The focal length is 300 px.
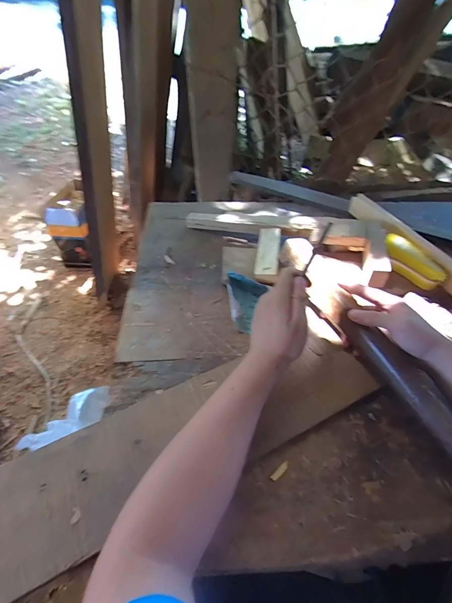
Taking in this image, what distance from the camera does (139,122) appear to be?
1085 mm

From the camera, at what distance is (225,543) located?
0.307m

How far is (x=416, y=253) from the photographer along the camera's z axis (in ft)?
1.741

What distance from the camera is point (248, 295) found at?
0.522 meters

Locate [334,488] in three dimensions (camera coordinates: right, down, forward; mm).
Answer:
(126, 217, 342)

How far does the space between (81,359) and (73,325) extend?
0.605ft

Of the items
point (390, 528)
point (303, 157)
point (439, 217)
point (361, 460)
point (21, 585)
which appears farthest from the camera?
point (303, 157)

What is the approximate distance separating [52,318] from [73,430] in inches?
25.55

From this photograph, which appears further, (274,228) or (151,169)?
(151,169)

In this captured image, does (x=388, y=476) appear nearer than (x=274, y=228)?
Yes

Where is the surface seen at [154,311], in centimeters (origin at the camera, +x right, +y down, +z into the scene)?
(-12.2, 1.8, 50.6)

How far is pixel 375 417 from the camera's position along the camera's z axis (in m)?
0.395

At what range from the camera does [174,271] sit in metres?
0.565

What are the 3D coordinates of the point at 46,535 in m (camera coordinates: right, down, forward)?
(-0.183, 0.238, 0.301)

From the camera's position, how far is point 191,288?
0.544 metres

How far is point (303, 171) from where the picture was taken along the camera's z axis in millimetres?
2068

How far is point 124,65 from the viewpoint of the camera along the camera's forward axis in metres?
0.901

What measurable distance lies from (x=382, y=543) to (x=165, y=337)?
36.5 cm

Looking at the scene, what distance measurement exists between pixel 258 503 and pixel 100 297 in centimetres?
108.6

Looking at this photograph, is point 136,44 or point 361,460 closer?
point 361,460

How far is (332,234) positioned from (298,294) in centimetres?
25.4

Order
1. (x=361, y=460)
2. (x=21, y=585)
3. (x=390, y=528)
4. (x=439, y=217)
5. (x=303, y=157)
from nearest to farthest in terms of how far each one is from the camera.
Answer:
(x=21, y=585) < (x=390, y=528) < (x=361, y=460) < (x=439, y=217) < (x=303, y=157)

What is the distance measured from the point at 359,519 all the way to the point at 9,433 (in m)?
1.147
